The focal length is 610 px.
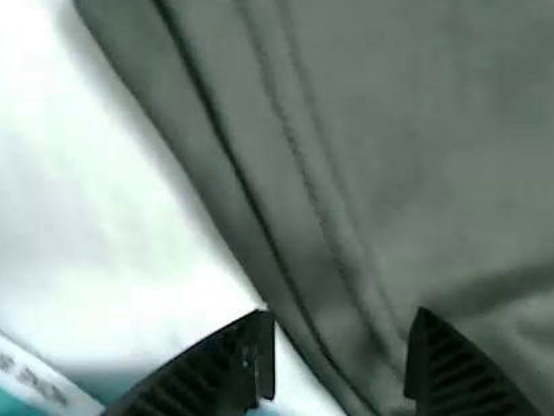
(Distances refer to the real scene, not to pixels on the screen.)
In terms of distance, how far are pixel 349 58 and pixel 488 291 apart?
66mm

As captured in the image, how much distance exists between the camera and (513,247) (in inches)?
5.50

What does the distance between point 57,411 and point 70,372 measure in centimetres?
1.0

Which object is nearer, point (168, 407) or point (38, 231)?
point (168, 407)

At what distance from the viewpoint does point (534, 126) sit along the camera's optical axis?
128mm

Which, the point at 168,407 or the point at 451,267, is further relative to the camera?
the point at 451,267

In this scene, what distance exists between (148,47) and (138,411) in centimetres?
6.4

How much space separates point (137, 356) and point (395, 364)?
0.06m

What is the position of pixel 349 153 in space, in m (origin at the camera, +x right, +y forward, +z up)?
(0.015, 0.127, 0.011)

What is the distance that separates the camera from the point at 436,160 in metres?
0.13

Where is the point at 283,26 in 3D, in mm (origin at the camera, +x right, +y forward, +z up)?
(1, 114, 33)

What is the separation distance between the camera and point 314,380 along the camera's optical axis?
0.517ft

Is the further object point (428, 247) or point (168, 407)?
point (428, 247)

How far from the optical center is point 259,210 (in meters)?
0.13

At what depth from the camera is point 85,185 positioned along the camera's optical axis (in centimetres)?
12.6

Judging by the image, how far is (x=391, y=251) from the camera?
0.14 m

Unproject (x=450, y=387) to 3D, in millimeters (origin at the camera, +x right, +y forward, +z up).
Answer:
(29, 100, -30)

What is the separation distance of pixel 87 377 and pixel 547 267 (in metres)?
0.11

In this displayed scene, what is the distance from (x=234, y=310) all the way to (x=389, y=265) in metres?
0.04

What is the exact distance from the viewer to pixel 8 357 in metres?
0.14

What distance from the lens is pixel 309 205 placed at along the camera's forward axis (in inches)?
5.17
